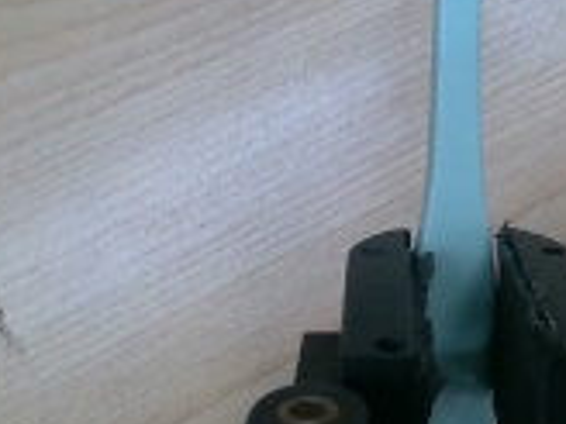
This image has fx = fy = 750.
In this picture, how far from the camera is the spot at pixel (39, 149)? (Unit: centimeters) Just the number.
17.3
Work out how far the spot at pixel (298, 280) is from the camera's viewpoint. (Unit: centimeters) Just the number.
16.4
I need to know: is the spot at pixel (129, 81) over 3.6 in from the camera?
Yep.
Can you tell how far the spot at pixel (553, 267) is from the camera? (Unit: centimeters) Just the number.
9.1
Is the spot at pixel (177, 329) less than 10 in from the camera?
Yep.
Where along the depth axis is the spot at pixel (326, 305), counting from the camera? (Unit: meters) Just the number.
0.163
